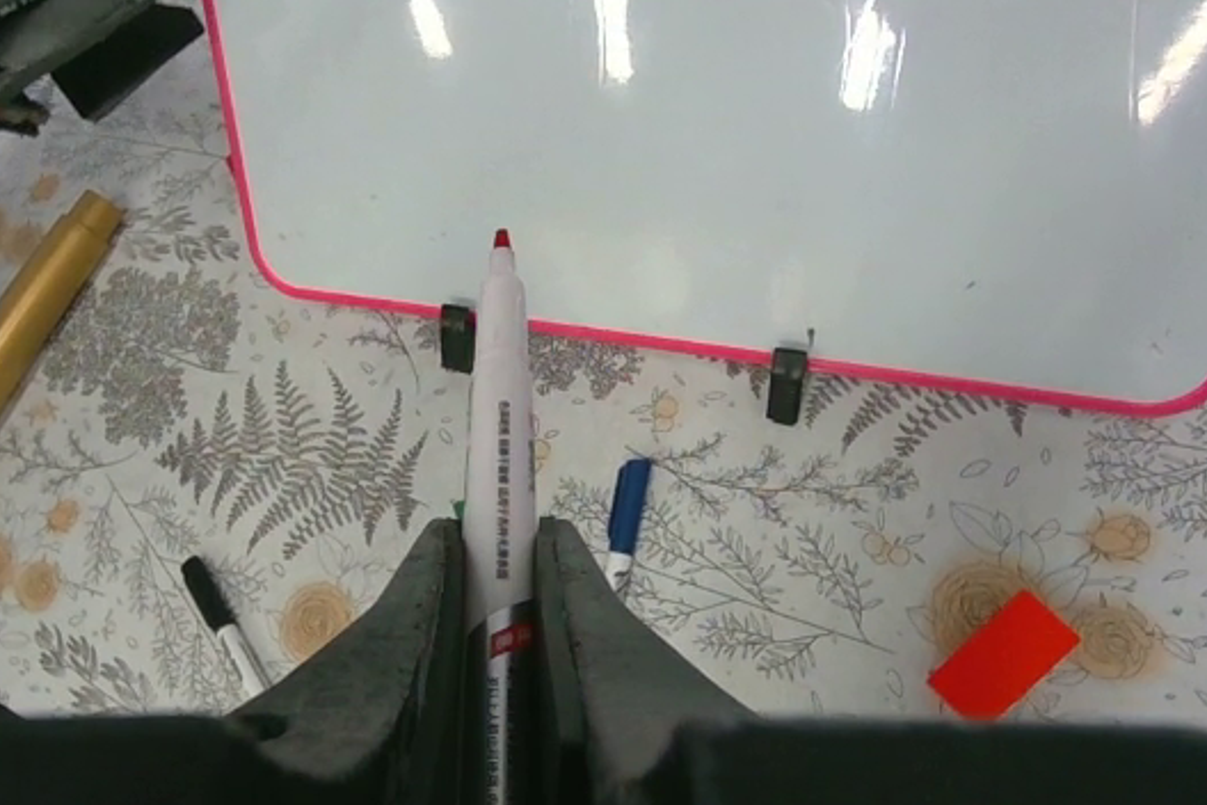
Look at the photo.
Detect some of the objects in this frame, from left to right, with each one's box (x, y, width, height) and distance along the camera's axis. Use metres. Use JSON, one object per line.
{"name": "blue capped marker", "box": [604, 457, 48, 138], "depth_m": 0.431}
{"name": "red block", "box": [928, 590, 151, 130], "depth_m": 0.360}

